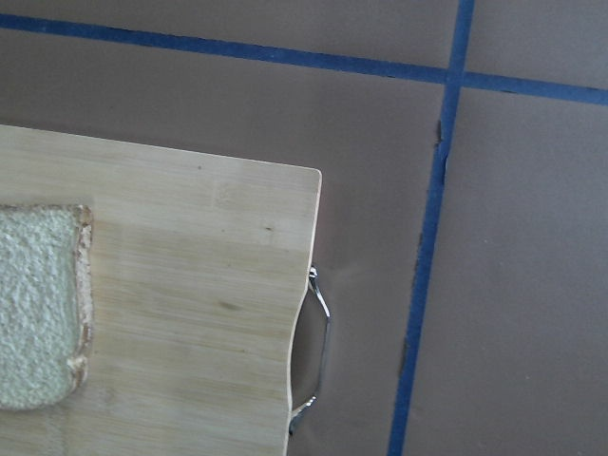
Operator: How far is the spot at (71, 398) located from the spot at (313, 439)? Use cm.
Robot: 17.1 cm
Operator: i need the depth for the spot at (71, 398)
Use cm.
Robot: 30.4 cm
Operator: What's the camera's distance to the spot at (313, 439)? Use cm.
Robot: 30.9 cm
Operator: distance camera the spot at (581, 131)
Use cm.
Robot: 28.8 cm
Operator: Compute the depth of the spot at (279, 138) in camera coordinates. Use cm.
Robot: 30.1 cm
